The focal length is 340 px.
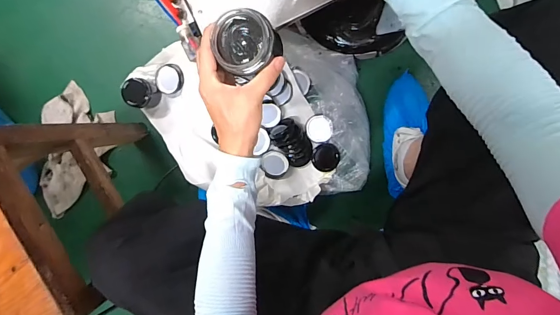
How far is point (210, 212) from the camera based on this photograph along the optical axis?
381 mm

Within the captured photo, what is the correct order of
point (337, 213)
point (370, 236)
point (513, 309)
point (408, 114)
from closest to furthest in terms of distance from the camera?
1. point (513, 309)
2. point (370, 236)
3. point (408, 114)
4. point (337, 213)

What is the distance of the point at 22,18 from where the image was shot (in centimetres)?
81.3

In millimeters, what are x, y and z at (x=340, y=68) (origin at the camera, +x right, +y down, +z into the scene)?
(125, -184, 699)

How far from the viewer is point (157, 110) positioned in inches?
31.99

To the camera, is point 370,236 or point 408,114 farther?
point 408,114

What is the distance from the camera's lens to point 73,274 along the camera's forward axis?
0.423 metres

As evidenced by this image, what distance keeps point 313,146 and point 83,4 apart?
652 millimetres

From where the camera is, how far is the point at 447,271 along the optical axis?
280 millimetres

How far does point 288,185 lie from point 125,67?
1.688 feet

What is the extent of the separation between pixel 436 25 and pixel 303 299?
36.3cm

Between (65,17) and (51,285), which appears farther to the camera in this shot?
(65,17)

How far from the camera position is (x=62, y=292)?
388mm

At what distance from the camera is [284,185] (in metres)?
0.741

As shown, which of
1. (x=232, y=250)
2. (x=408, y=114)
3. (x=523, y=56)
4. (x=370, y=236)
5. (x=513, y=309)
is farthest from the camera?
(x=408, y=114)

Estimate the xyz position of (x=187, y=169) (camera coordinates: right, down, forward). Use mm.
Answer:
(-200, 26, 726)

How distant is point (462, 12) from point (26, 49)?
0.958 m

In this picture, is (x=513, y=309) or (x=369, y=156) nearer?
(x=513, y=309)

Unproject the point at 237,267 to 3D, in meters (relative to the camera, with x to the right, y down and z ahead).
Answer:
(-0.047, 0.122, 0.369)

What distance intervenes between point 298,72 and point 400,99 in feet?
0.744

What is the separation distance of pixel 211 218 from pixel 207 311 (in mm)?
99

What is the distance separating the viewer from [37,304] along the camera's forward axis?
1.212 feet

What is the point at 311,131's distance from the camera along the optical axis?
1.234 metres
